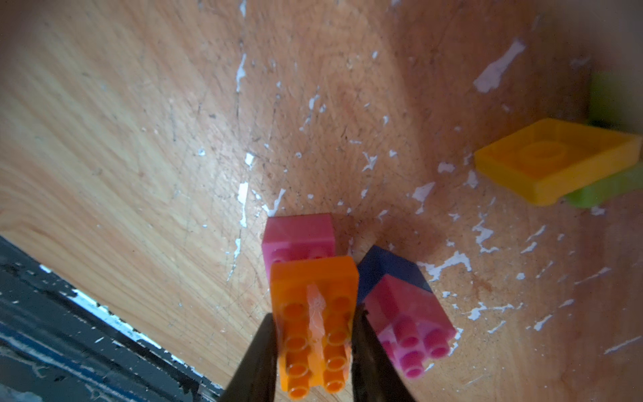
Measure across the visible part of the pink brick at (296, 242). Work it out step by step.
Actual size ≈ 3.2 cm
Endpoints: (261, 249), (335, 236)
Apparent size = √((335 - 261)² + (249 - 236)²) = 75 px
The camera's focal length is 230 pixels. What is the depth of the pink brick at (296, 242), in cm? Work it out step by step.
Depth = focal length · actual size / apparent size = 230 · 3.2 / 75 = 9.8 cm
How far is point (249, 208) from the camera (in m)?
0.11
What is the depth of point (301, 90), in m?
0.09
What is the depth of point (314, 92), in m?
0.09
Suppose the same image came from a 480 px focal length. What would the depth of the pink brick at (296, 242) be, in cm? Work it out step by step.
Depth = focal length · actual size / apparent size = 480 · 3.2 / 75 = 20.5 cm
